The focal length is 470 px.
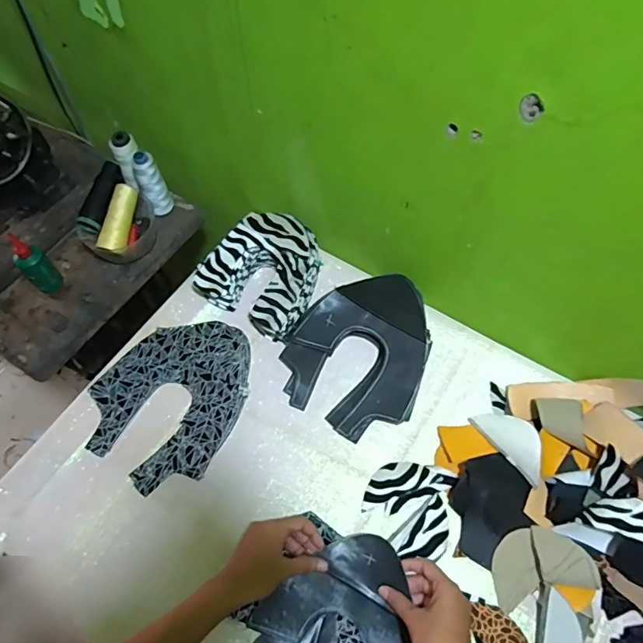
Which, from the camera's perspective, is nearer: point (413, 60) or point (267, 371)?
point (413, 60)

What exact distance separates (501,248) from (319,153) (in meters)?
0.254

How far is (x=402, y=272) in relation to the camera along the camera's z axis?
2.251 ft

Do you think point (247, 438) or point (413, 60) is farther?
point (247, 438)

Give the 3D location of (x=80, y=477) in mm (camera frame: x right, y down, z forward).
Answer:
(-318, 205, 591)

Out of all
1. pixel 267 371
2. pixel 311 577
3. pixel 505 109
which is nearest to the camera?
pixel 505 109

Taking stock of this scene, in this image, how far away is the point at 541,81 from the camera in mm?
403

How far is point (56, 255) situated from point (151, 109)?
0.285 metres

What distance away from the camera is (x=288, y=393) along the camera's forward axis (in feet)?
2.130

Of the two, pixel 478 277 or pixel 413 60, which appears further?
pixel 478 277

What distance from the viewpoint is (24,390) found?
1446 millimetres

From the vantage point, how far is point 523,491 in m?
0.565

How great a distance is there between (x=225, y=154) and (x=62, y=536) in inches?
23.59

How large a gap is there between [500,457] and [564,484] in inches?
2.87

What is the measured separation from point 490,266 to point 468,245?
0.126 ft

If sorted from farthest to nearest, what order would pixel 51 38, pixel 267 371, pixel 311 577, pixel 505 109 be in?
1. pixel 51 38
2. pixel 267 371
3. pixel 311 577
4. pixel 505 109

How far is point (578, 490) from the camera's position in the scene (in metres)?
0.549

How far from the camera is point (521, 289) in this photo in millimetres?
591

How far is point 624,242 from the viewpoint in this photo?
0.453 metres

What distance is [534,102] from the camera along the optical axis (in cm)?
41.7

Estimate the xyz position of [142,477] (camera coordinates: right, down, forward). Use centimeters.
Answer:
(-23.3, 20.3, 58.9)

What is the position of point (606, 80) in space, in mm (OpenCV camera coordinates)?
(211, -178, 376)

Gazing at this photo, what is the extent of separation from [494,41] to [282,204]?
399 mm
